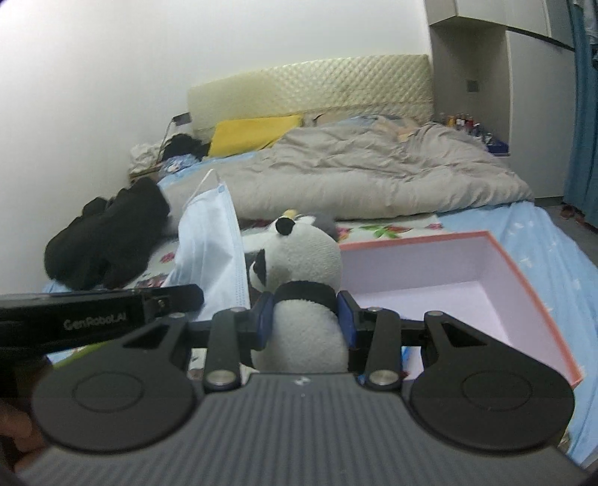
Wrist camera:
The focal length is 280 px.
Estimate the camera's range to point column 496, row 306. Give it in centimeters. The estimated depth of point column 496, row 306 from the camera is 40.2 cm.
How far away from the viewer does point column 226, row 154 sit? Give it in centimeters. From where the picture was taken, point column 226, row 154 is about 175.0 cm away.
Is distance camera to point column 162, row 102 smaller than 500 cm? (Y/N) Y
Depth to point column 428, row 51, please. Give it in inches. The camera sees point column 428, row 51 at a depth of 61.7 in.
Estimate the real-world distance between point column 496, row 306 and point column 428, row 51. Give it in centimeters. The actual distance between point column 496, row 306 and point column 428, row 51 is close to 195.9 cm.
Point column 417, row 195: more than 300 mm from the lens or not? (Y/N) Y
